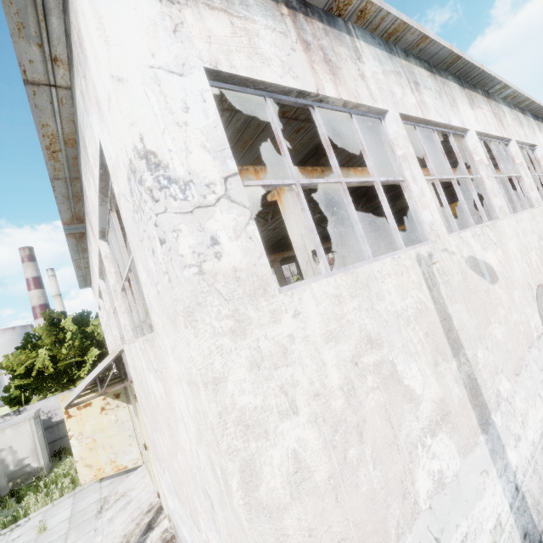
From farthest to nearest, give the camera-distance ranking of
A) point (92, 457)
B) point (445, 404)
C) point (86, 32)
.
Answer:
1. point (92, 457)
2. point (445, 404)
3. point (86, 32)

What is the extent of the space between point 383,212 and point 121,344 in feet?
86.9

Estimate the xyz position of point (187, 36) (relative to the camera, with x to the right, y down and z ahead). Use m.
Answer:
(-0.92, -2.59, 2.99)

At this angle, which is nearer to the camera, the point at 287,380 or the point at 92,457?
the point at 287,380

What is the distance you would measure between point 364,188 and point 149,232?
680 inches

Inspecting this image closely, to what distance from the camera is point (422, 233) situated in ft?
16.6

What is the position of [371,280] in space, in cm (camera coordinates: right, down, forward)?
(131, 12, 358)

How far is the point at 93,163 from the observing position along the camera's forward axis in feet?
14.4

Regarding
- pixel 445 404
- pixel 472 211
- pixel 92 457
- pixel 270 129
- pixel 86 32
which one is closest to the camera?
pixel 86 32

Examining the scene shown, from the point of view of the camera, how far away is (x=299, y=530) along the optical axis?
2.26m

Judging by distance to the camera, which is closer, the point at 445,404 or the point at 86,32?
the point at 86,32

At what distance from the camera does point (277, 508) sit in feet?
7.24

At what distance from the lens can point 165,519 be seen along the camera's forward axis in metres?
7.68

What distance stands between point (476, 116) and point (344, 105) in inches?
250

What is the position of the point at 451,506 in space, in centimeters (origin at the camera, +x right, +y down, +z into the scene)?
(218, 284, 329)

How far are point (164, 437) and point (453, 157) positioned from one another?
15.1m

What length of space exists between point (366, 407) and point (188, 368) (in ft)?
6.50

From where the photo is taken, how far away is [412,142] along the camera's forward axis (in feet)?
40.4

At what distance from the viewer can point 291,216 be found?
287 inches

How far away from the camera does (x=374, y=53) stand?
547cm

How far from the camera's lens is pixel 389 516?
2.77 metres

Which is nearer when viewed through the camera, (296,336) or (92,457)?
(296,336)

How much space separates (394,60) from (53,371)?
26482mm
